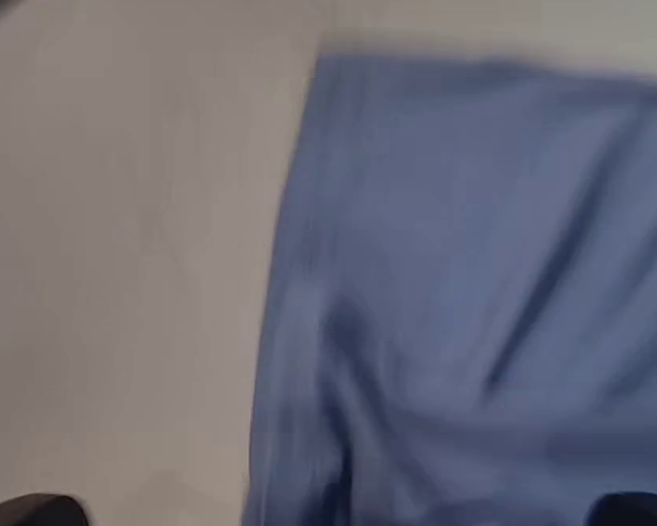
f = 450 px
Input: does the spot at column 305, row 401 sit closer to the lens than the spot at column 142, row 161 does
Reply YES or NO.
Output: YES
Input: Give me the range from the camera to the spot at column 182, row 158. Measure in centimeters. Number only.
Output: 26.4
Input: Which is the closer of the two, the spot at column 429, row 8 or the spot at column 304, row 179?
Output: spot at column 304, row 179
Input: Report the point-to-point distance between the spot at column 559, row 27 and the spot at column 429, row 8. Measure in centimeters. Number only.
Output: 11.4
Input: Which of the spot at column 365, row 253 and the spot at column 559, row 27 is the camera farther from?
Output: spot at column 559, row 27
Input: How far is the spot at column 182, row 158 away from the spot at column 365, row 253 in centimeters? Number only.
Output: 13.4
